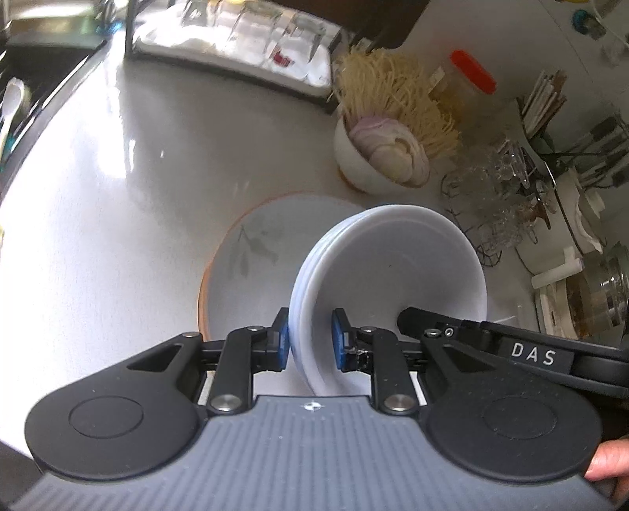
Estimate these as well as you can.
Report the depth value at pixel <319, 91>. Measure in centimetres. I'd say 34.5 cm.
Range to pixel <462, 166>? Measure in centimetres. Roughly 37.5 cm.
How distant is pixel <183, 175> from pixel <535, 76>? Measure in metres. Just about 0.607 m.
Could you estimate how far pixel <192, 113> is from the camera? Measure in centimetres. Depth: 26.8 cm.
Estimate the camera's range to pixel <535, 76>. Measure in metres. Depth: 0.366 m.
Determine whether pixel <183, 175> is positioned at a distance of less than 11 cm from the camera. no
